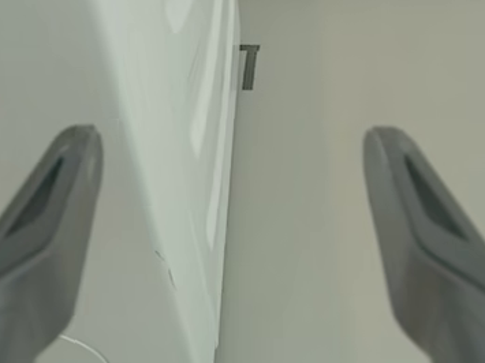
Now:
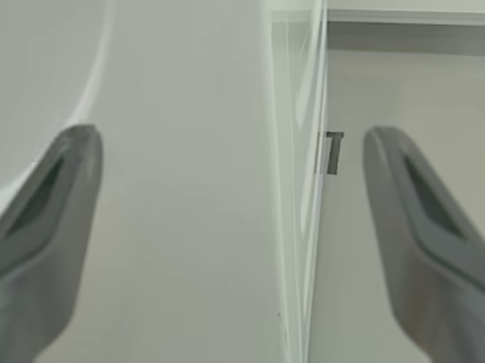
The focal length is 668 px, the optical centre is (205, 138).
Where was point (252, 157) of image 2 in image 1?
[81, 64]
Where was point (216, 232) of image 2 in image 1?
hidden
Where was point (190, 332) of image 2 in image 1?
hidden
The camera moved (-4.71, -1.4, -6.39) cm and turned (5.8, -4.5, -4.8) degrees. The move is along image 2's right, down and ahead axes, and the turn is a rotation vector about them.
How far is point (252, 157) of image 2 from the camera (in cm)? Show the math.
In image 1: (81, 64)
Lens distortion: small
With the camera's turn undone = (81, 64) rotated by (-5.8, 4.5, 4.8) degrees = (139, 125)
Shift in x = 139 - 252 = -113 px
Pixels from centre = 139 - 205 = -66 px
Depth = (focal length · move right - pixels from centre · move ahead) / shift = (668 · (-4.71) - (-66) · (-6.39)) / (-113) = (-3146.28 - 421.74) / (-113) = -3568.02 / (-113) = 31.6 cm
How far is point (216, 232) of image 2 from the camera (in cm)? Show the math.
In image 1: hidden, so can't triangulate
Estimated depth ≈ 35.0 cm
